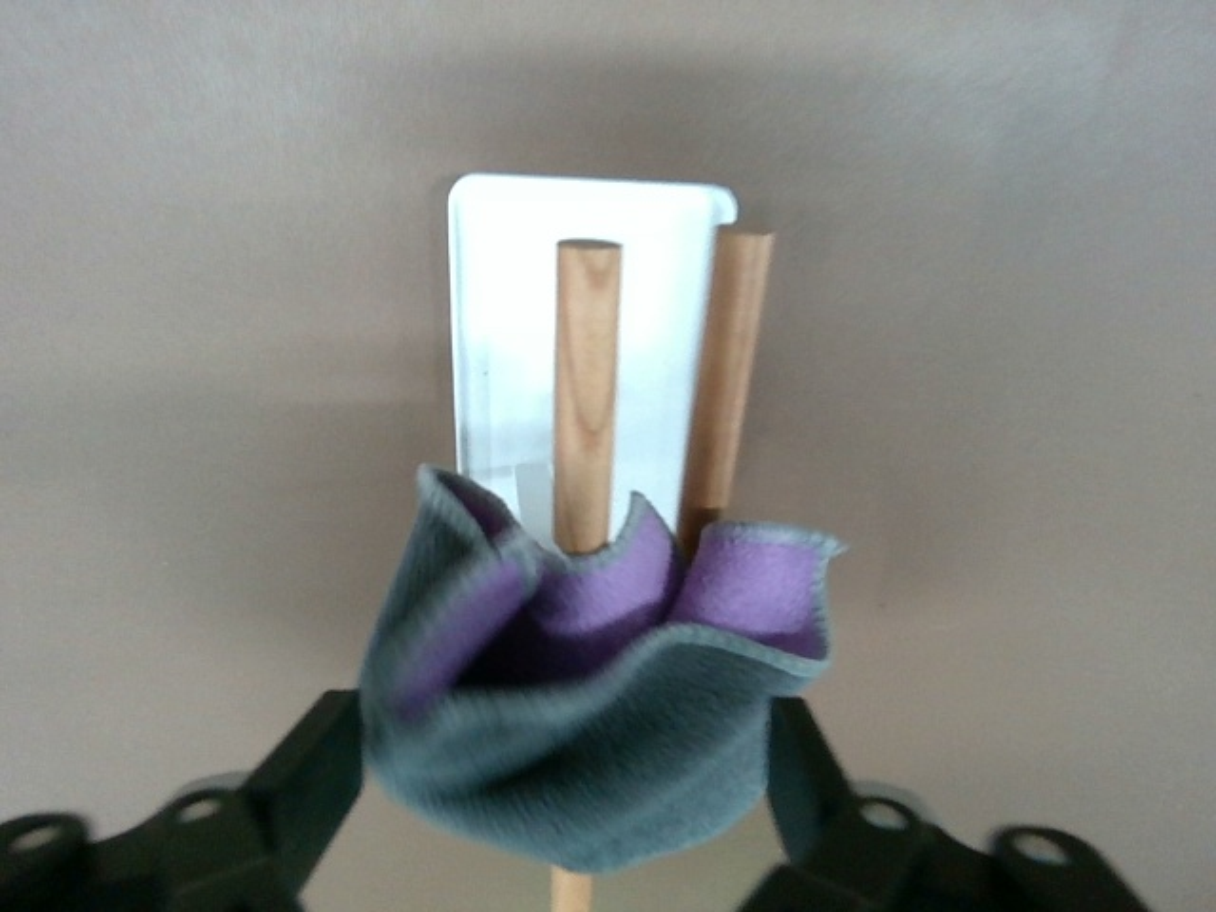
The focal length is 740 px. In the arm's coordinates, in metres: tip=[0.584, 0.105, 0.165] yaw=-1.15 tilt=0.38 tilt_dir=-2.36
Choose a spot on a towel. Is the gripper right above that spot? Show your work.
Towel: pixel (591, 740)
Spot straight below the gripper: (560, 677)
Offset right in the picture ≈ 0.007 m
Offset up in the picture ≈ -0.017 m
Picture right, in the arm's axes = (cos(yaw), sin(yaw)) = (cos(-1.15), sin(-1.15)) = (0.408, -0.913)
Picture up, in the arm's axes = (-sin(yaw), cos(yaw)) = (0.913, 0.408)
Move = offset right × picture right + offset up × picture up = 0.007 × (0.408, -0.913) + (-0.017) × (0.913, 0.408) = (-0.013, -0.013) m
Target = tip + move = (0.584, 0.105) + (-0.013, -0.013) = (0.571, 0.092) m
Length of the move = √((-0.013)² + (-0.013)²) = 0.018 m
Lined up (within 0.02 m)? 0.018 < 0.02, so yes
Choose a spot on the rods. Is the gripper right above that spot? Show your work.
Rods: pixel (588, 380)
Spot straight below the gripper: (560, 677)
Offset right in the picture ≈ 0.011 m
Offset up in the picture ≈ 0.072 m
Picture right, in the arm's axes = (cos(yaw), sin(yaw)) = (cos(-1.15), sin(-1.15)) = (0.408, -0.913)
Picture up, in the arm's axes = (-sin(yaw), cos(yaw)) = (0.913, 0.408)
Move = offset right × picture right + offset up × picture up = 0.011 × (0.408, -0.913) + 0.072 × (0.913, 0.408) = (0.070, 0.019) m
Target = tip + move = (0.584, 0.105) + (0.070, 0.019) = (0.654, 0.124) m
Length of the move = √(0.070² + 0.019²) = 0.073 m
Lined up (within 0.02 m)? 0.073 ≥ 0.02, so no
